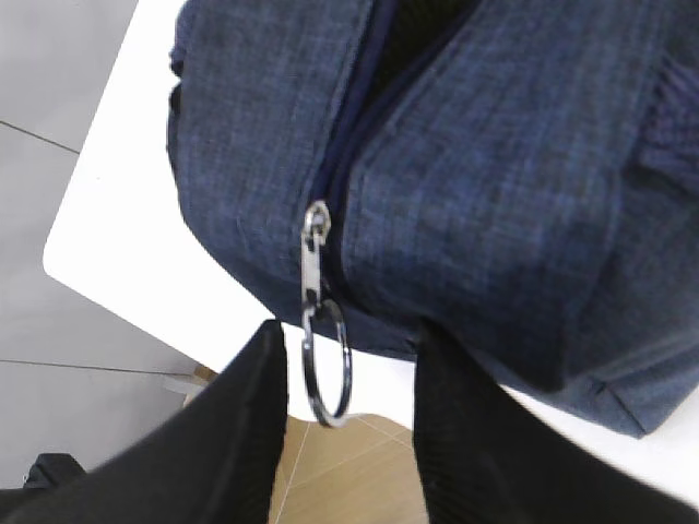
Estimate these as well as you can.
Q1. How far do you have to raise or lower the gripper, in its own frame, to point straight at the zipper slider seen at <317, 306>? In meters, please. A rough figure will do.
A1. up: 0.01 meters

